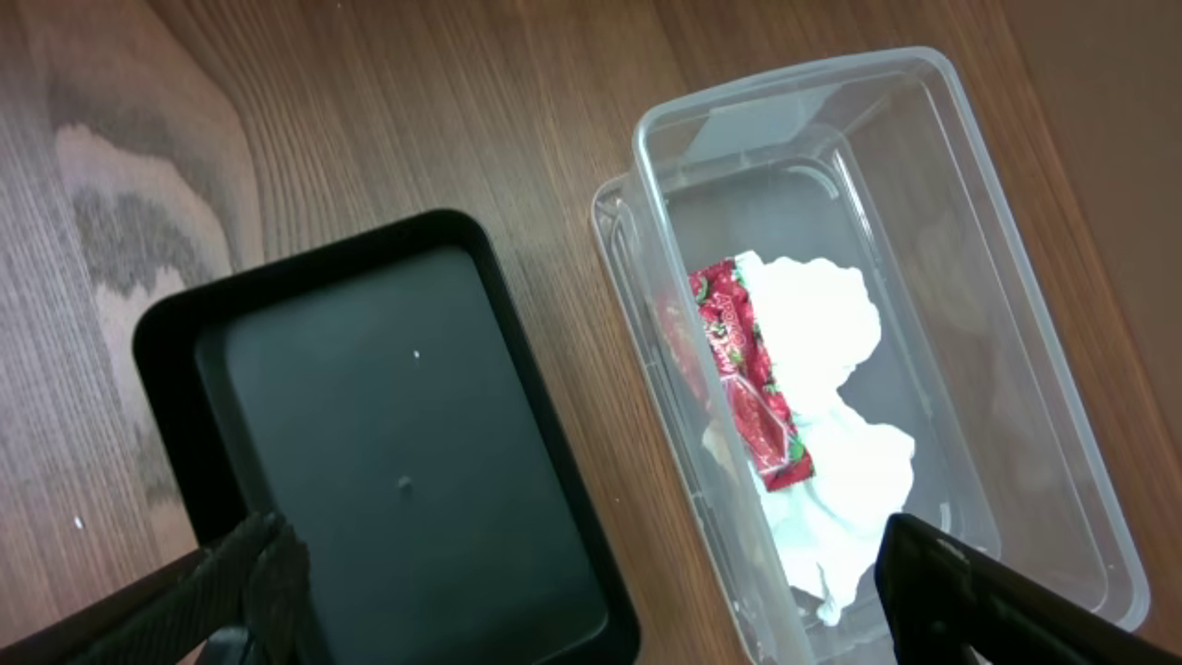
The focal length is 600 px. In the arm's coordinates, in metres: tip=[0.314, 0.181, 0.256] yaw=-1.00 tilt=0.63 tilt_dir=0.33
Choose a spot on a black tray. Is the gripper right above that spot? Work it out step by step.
Black tray: pixel (351, 399)
Going straight down, the gripper lands at: (513, 457)
Offset right in the image ~ -0.095 m
Offset up in the image ~ 0.032 m
Image right, in the arm's axes = (cos(yaw), sin(yaw)) = (cos(-1.00), sin(-1.00)) = (0.540, -0.841)
Image up, in the arm's axes = (-sin(yaw), cos(yaw)) = (0.841, 0.540)
Move = offset right * image right + offset up * image up = -0.095 * (0.540, -0.841) + 0.032 * (0.841, 0.540) = (-0.024, 0.097) m
Target = tip + move = (0.314, 0.181) + (-0.024, 0.097) = (0.290, 0.278) m
Distance to move = sqrt((-0.024)**2 + 0.097**2) = 0.100 m
Lined up (within 0.02 m)? 0.100 >= 0.02, so no
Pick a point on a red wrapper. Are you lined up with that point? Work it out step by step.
Red wrapper: pixel (761, 409)
Going straight down, the gripper lands at: (513, 457)
Offset right in the image ~ 0.139 m
Offset up in the image ~ 0.030 m
Image right, in the arm's axes = (cos(yaw), sin(yaw)) = (cos(-1.00), sin(-1.00)) = (0.540, -0.841)
Image up, in the arm's axes = (-sin(yaw), cos(yaw)) = (0.841, 0.540)
Move = offset right * image right + offset up * image up = 0.139 * (0.540, -0.841) + 0.030 * (0.841, 0.540) = (0.100, -0.101) m
Target = tip + move = (0.314, 0.181) + (0.100, -0.101) = (0.414, 0.080) m
Distance to move = sqrt(0.100**2 + (-0.101)**2) = 0.142 m
Lined up (within 0.02 m)? 0.142 >= 0.02, so no
